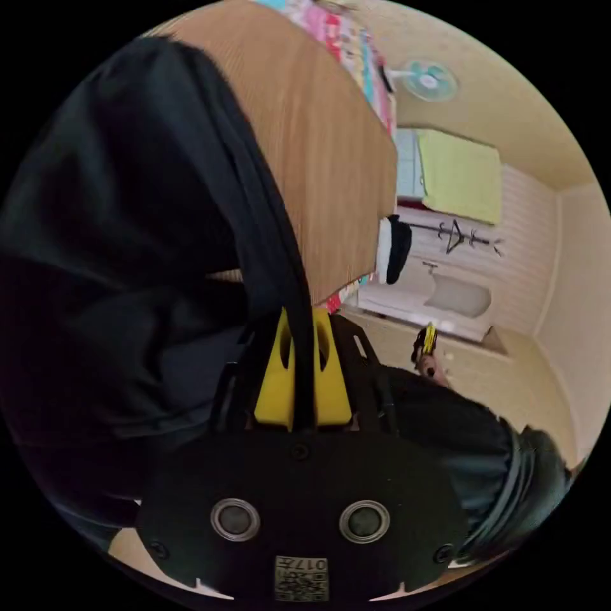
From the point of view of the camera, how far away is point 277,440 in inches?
1.92

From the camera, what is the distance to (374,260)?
0.762 metres

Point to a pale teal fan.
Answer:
(429, 79)

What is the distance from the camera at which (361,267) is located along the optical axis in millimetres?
640

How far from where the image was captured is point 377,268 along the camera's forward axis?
782 millimetres

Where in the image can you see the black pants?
(127, 210)

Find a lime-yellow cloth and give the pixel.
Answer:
[458,174]
